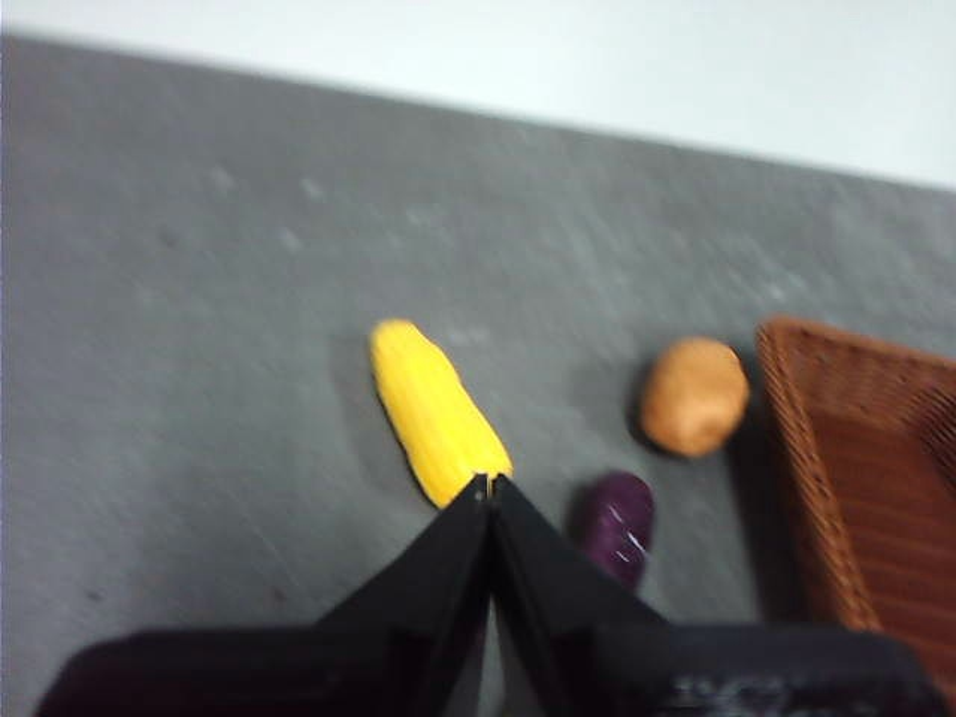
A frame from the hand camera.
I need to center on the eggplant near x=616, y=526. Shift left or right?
right

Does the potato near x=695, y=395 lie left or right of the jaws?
right

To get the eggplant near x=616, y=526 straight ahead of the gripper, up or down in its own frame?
down

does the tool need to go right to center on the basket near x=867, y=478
yes

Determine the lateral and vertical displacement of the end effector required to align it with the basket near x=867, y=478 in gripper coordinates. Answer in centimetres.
25.3 cm to the right, then 16.3 cm down

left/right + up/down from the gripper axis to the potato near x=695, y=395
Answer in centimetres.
12.0 cm to the right, then 8.7 cm down

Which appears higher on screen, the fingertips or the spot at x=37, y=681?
the fingertips

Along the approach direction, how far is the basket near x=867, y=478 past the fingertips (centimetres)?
about 28.5 cm

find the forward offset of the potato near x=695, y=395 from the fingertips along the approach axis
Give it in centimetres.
about 24.9 cm

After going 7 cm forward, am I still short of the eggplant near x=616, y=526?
yes

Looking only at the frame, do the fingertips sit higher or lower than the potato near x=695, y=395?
lower

